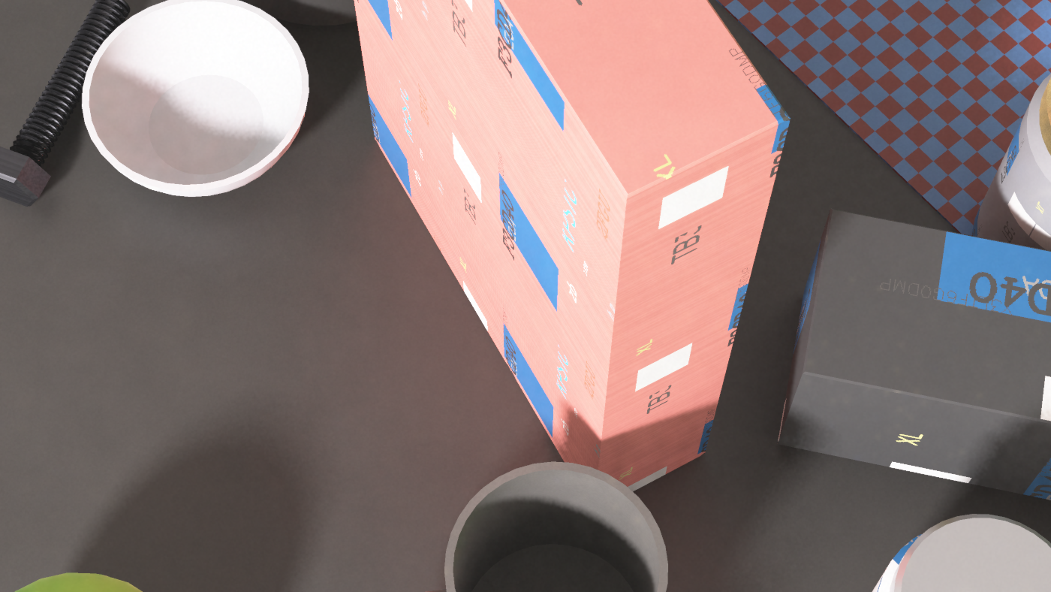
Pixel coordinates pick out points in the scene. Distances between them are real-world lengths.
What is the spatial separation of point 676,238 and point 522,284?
5.50 inches

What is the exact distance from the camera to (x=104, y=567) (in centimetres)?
74.3

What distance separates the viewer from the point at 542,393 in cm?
73.7

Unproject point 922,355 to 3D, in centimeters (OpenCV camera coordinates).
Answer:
(14.8, 2.2, 69.6)

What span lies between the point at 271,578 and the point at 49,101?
0.770 feet

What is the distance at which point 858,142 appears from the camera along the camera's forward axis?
0.824 m

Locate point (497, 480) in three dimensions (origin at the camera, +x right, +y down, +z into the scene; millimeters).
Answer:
(-10, 65, 660)

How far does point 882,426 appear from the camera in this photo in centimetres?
72.2

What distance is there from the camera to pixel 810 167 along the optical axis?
819 millimetres

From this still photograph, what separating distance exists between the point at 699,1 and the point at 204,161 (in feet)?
1.128

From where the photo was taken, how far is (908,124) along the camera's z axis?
2.710 feet

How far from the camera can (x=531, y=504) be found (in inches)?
27.32

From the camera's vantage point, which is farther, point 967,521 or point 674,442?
point 674,442

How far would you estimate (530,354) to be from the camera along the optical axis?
0.723 meters

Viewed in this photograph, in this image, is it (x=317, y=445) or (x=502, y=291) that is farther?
(x=317, y=445)

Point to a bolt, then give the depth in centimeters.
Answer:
(55,107), 81.1 centimeters

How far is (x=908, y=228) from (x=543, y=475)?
17.5 cm

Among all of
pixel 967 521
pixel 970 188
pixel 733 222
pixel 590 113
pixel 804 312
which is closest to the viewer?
pixel 590 113

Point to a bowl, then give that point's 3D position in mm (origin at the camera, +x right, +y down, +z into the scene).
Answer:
(196, 95), at (-147, -89, 829)
